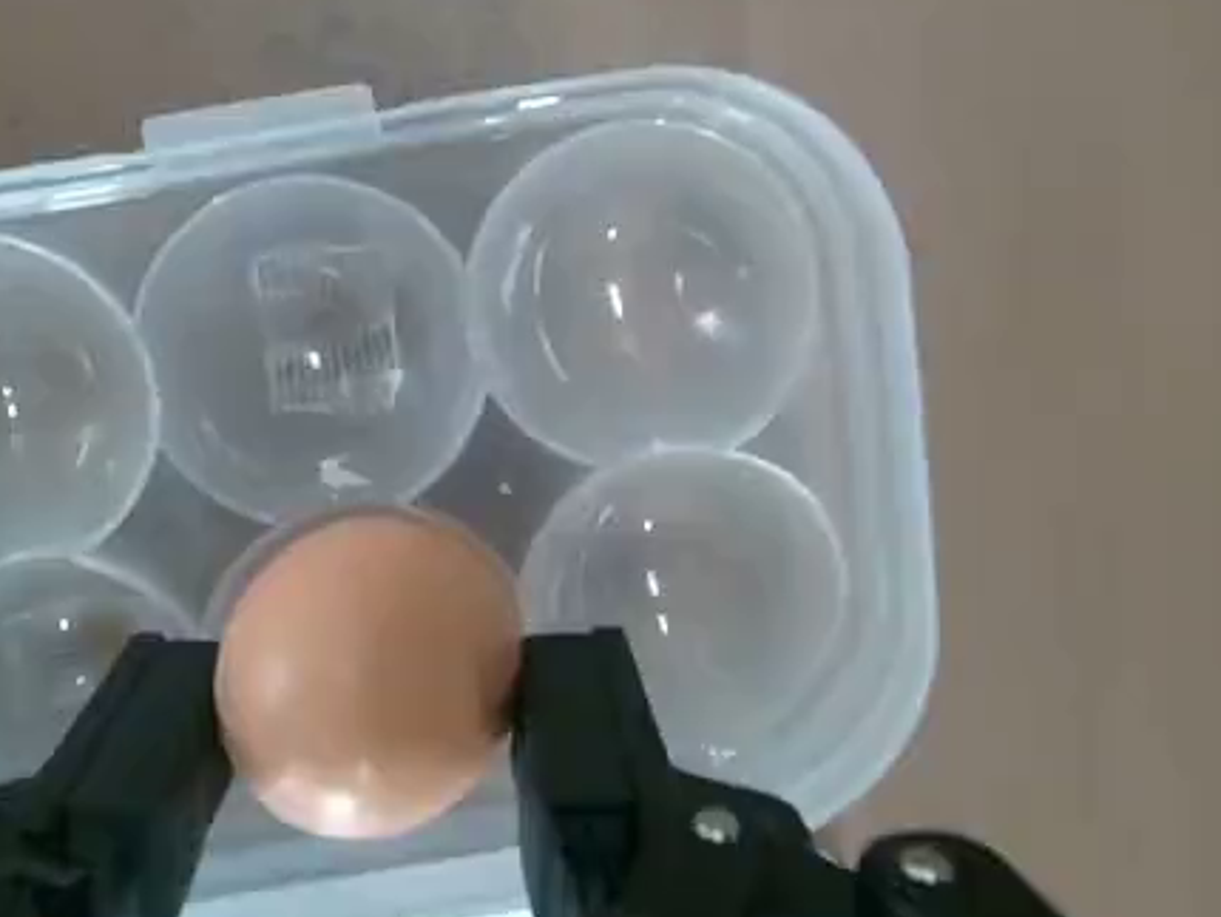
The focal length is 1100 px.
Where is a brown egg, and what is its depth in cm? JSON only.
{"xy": [373, 643], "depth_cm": 12.4}
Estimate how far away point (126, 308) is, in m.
0.16
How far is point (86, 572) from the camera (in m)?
0.16
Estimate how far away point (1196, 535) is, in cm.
19.2
